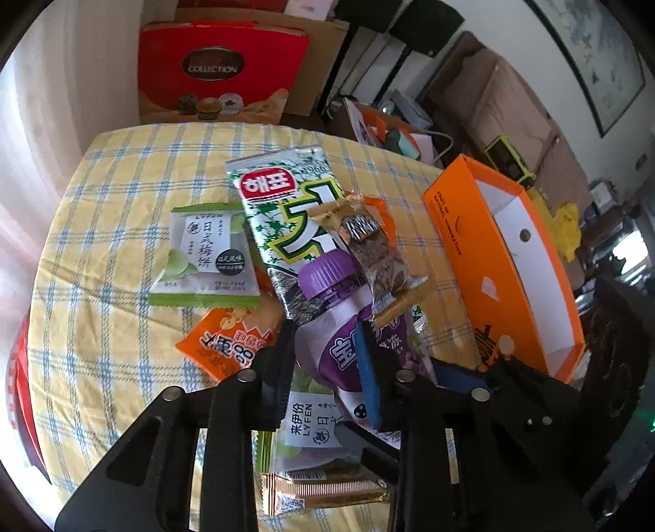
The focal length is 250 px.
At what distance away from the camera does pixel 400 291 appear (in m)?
0.130

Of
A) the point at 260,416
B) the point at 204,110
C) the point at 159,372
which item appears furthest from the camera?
the point at 204,110

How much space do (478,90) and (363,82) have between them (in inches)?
18.02

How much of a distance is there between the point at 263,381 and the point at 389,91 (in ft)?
3.748

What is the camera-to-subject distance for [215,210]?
153 millimetres

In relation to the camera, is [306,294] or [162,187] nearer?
[306,294]

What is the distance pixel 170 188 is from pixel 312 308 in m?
0.147

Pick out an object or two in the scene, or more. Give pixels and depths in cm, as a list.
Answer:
- checked tablecloth [122, 204]: 14.5 cm

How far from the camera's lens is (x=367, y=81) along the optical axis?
0.796 m

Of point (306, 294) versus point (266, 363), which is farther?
point (306, 294)

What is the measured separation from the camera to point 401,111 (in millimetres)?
820

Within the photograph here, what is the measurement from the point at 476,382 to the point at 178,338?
0.183 metres

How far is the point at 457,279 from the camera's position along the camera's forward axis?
0.751ft

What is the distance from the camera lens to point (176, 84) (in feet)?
1.054

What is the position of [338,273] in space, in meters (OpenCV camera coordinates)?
(0.006, 0.004, 0.121)

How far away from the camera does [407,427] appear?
5.7 cm

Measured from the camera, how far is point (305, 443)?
4.19 inches

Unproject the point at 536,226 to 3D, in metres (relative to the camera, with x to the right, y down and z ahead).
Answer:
(0.299, -0.054, 0.262)
